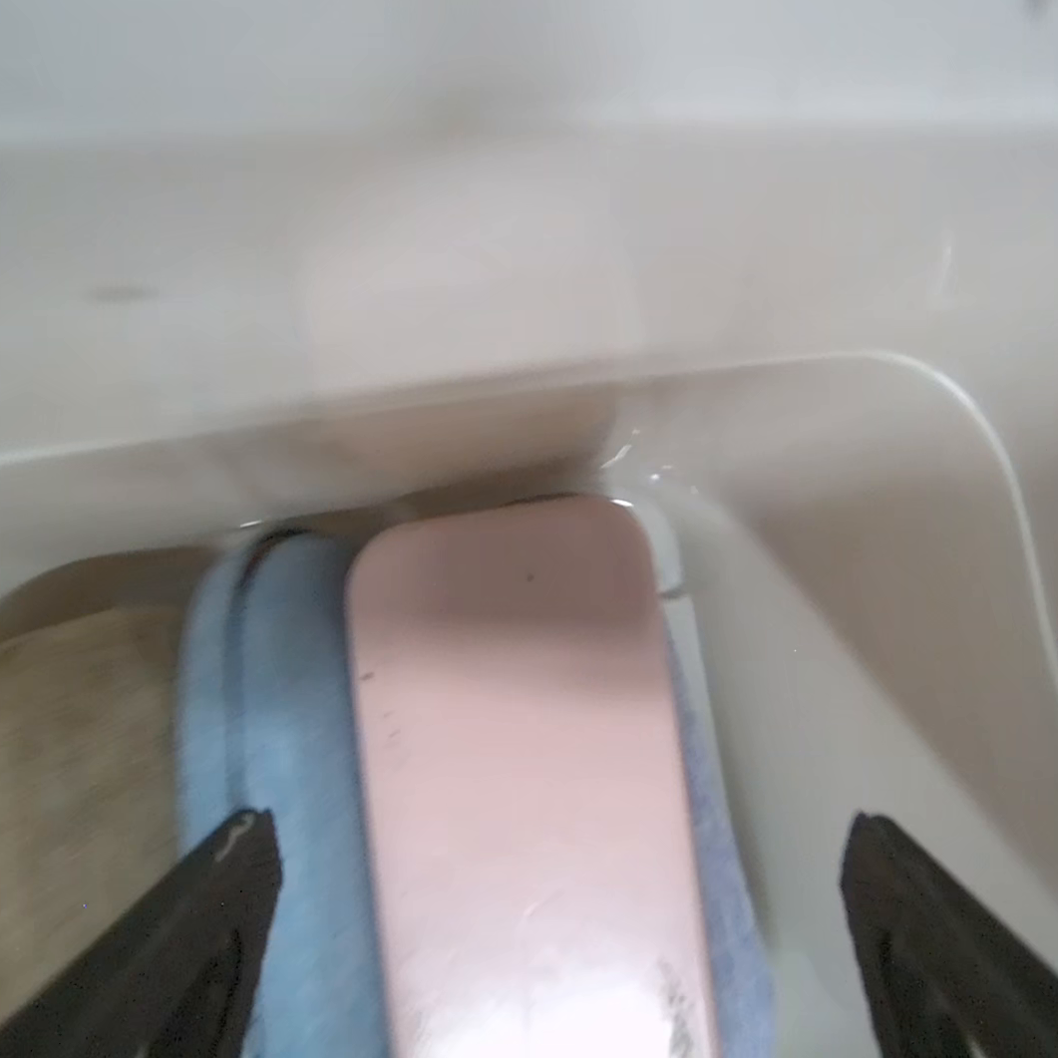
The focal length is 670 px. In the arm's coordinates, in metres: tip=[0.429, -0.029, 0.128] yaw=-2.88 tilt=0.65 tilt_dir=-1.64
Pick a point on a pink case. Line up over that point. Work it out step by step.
Pink case: at (522, 742)
Spot straight below the gripper: (524, 758)
Gap right in the image ≈ 0.000 m
Gap up in the image ≈ 0.003 m
Image right, in the arm's axes = (cos(yaw), sin(yaw)) = (cos(-2.88), sin(-2.88)) = (-0.966, -0.259)
Image up, in the arm's axes = (-sin(yaw), cos(yaw)) = (0.259, -0.966)
Move = gap right × image right + gap up × image up = 0.000 × (-0.966, -0.259) + 0.003 × (0.259, -0.966) = (0.001, -0.003) m
Target = tip + move = (0.429, -0.029) + (0.001, -0.003) = (0.430, -0.032) m
Distance to move = √(0.001² + (-0.003)²) = 0.003 m
Lined up already (within 0.02 m)? 0.003 < 0.02, so yes
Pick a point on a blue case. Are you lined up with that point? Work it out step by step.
Blue case: at (274, 691)
Spot straight below the gripper: (524, 758)
Gap right in the image ≈ -0.049 m
Gap up in the image ≈ 0.014 m
Image right, in the arm's axes = (cos(yaw), sin(yaw)) = (cos(-2.88), sin(-2.88)) = (-0.966, -0.259)
Image up, in the arm's axes = (-sin(yaw), cos(yaw)) = (0.259, -0.966)
Move = gap right × image right + gap up × image up = -0.049 × (-0.966, -0.259) + 0.014 × (0.259, -0.966) = (0.051, -0.001) m
Target = tip + move = (0.429, -0.029) + (0.051, -0.001) = (0.480, -0.030) m
Distance to move = √(0.051² + (-0.001)²) = 0.051 m
Lined up (within 0.02 m)? 0.051 ≥ 0.02, so no
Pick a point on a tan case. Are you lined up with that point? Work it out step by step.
Tan case: at (42, 722)
Spot straight below the gripper: (524, 758)
Gap right in the image ≈ -0.091 m
Gap up in the image ≈ 0.010 m
Image right, in the arm's axes = (cos(yaw), sin(yaw)) = (cos(-2.88), sin(-2.88)) = (-0.966, -0.259)
Image up, in the arm's axes = (-sin(yaw), cos(yaw)) = (0.259, -0.966)
Move = gap right × image right + gap up × image up = -0.091 × (-0.966, -0.259) + 0.010 × (0.259, -0.966) = (0.090, 0.014) m
Target = tip + move = (0.429, -0.029) + (0.090, 0.014) = (0.519, -0.015) m
Distance to move = √(0.090² + 0.014²) = 0.091 m
Lined up (within 0.02 m)? 0.091 ≥ 0.02, so no
